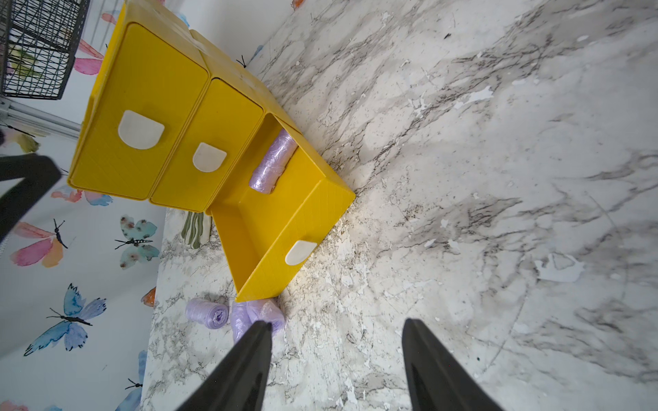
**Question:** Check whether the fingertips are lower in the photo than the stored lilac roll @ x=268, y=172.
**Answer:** yes

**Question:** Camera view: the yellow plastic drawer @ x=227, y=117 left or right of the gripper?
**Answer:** left

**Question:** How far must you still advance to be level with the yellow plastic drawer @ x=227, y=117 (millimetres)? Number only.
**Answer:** 241

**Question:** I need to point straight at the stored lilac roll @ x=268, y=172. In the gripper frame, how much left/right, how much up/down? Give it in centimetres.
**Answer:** left 9.7, down 2.8

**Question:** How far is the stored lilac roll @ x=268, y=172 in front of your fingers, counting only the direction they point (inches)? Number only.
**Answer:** 10.6

